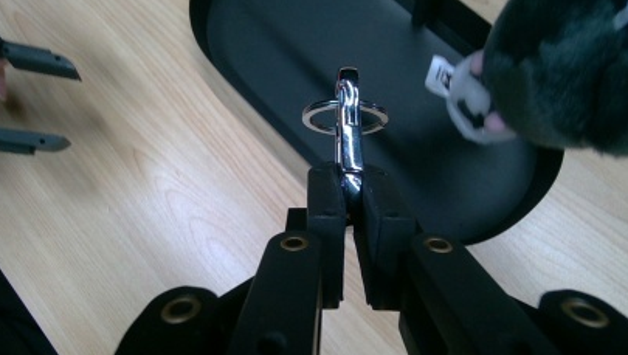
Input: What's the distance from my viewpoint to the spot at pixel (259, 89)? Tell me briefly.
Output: The camera sees the spot at pixel (259, 89) at a depth of 10.5 in.
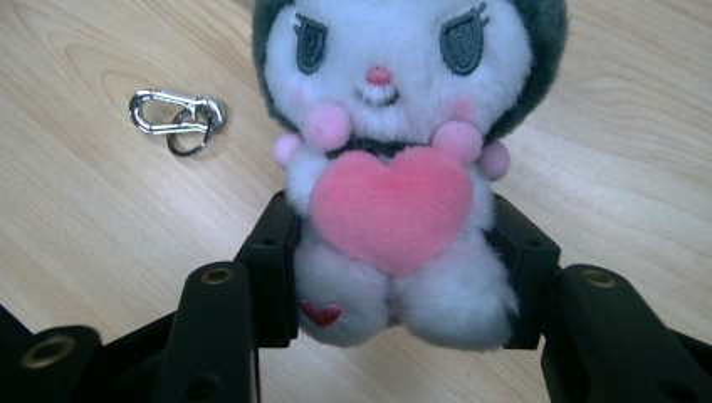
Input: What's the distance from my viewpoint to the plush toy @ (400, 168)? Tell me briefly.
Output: The camera sees the plush toy @ (400, 168) at a depth of 2.9 in.
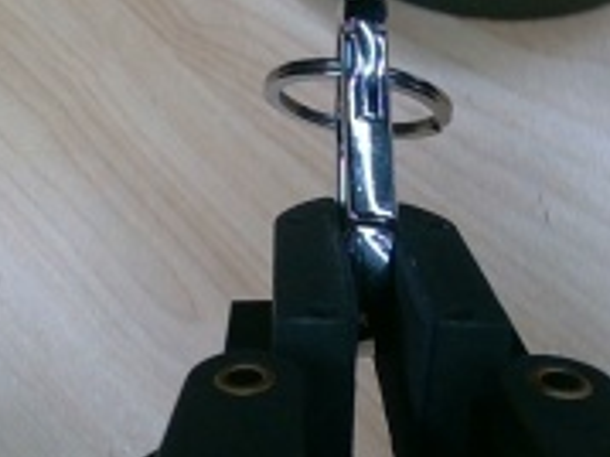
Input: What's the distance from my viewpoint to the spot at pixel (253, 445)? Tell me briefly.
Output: The camera sees the spot at pixel (253, 445) at a depth of 2.5 in.
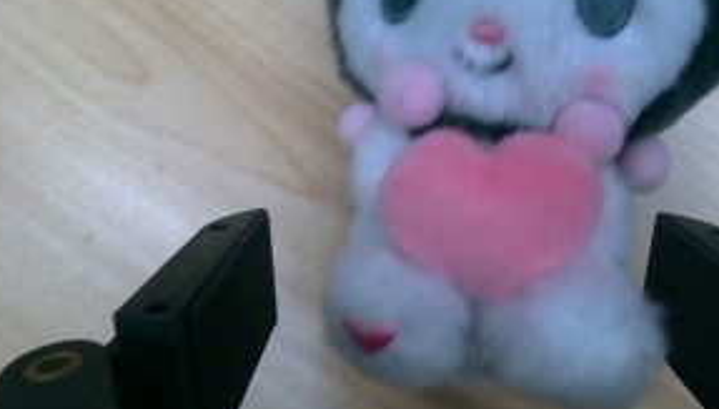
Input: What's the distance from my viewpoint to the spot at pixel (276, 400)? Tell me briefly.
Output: The camera sees the spot at pixel (276, 400) at a depth of 5.0 in.
